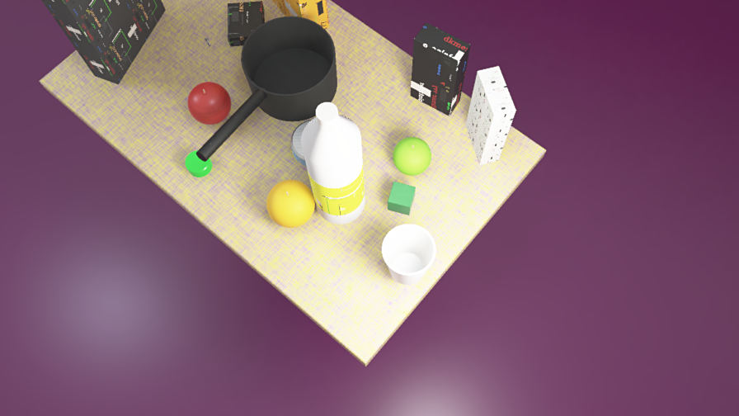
### depth from camera for the cylinder at (x=197, y=165)
A: 0.7 m B: 2.2 m C: 3.9 m D: 1.2 m
D

### depth from camera for the spot at pixel (x=317, y=202)
A: 0.5 m B: 1.2 m C: 0.8 m
B

### depth from camera for the box at (x=489, y=115)
A: 0.3 m B: 2.2 m C: 0.6 m D: 1.1 m
D

### depth from camera for the bottle at (x=334, y=164)
A: 0.6 m B: 1.0 m
B

### depth from camera for the spot at pixel (x=104, y=59)
A: 2.1 m B: 1.2 m C: 0.7 m
B

### depth from camera for the spot at pixel (x=590, y=355)
A: 0.8 m B: 1.8 m C: 0.4 m
B

### Find the depth of the spot at pixel (x=154, y=292).
A: 4.1 m B: 8.5 m C: 0.9 m D: 1.9 m
D

### Can you see whether the spot at pixel (x=202, y=157) or the spot at pixel (x=333, y=17) is farther from the camera?
A: the spot at pixel (x=333, y=17) B: the spot at pixel (x=202, y=157)
A

